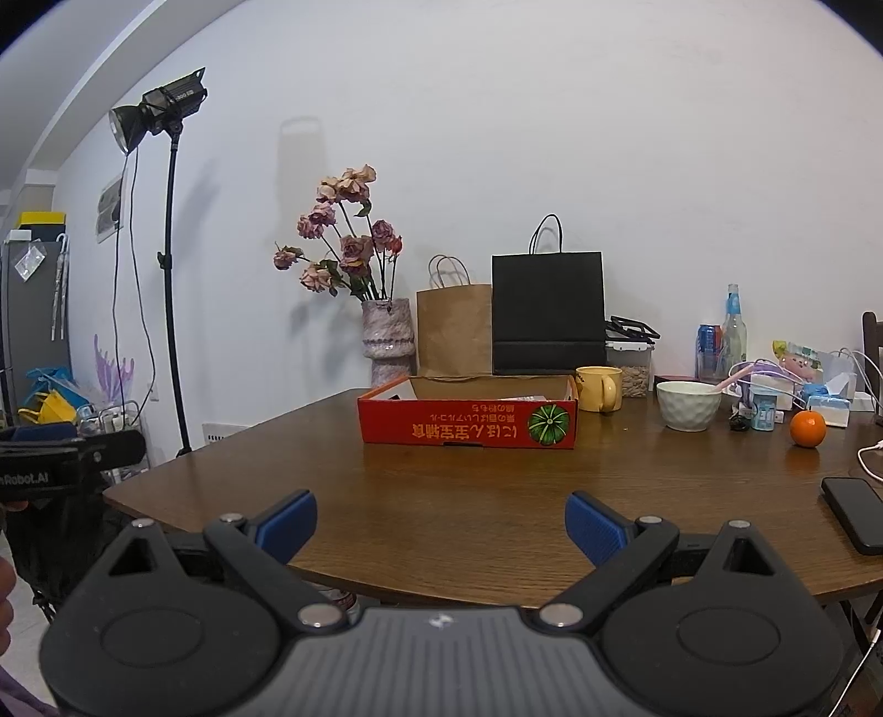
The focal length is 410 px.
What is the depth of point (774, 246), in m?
0.741
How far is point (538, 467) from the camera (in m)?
0.502
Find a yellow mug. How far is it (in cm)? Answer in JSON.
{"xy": [599, 384], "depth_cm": 74.1}
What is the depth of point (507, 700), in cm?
3.9
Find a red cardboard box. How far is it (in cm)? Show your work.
Position in the image: (495, 412)
Edge pixels: (358, 411), (576, 411)
Span in the image = 576 - 358 = 218 px
Actual span ≈ 32.7 cm
Depth = focal length * actual span / span in the image = 410 * 32.7 / 218 = 61.5 cm
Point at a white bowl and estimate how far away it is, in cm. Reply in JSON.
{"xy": [688, 404], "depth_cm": 56.8}
